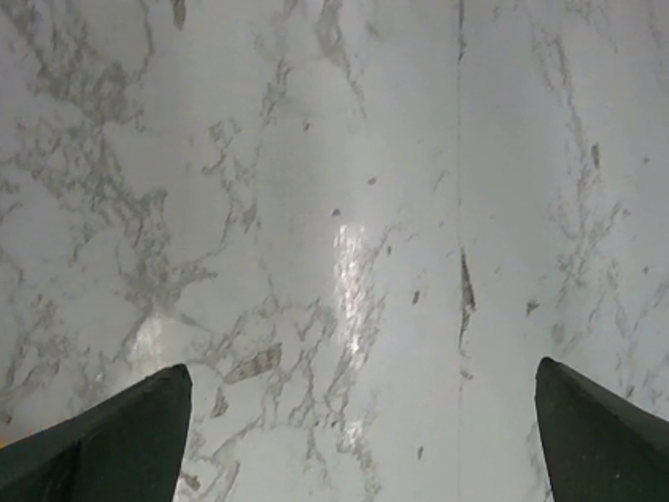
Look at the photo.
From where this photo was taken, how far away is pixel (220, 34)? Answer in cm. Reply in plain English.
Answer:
The range from the camera to pixel (220, 34) is 23.2 cm.
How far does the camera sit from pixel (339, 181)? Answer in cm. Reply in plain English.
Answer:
The distance between the lens and pixel (339, 181) is 26.4 cm.
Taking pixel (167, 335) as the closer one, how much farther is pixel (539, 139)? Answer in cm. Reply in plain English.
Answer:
From the camera, pixel (539, 139) is more distant than pixel (167, 335) by 10.5 cm.
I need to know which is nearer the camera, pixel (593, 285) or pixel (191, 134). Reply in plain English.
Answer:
Weighing pixel (593, 285) against pixel (191, 134) for camera distance, the nearer is pixel (191, 134).
